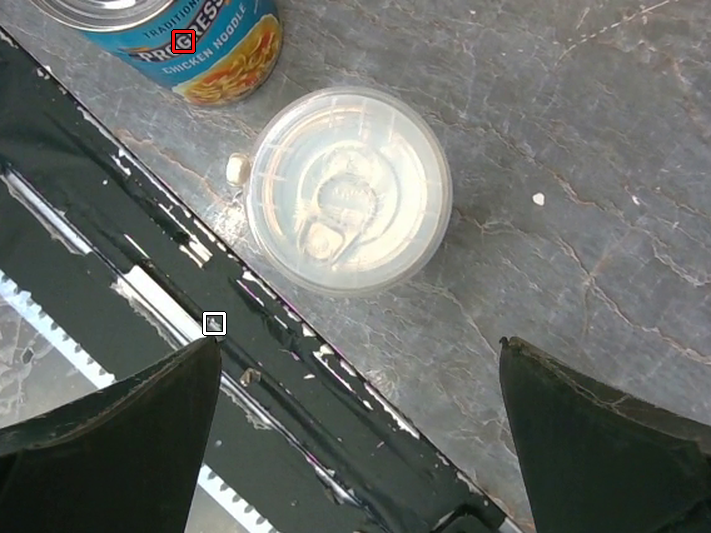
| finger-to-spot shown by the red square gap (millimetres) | 159 |
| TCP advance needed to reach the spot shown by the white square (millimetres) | 101 |
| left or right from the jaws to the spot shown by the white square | left |
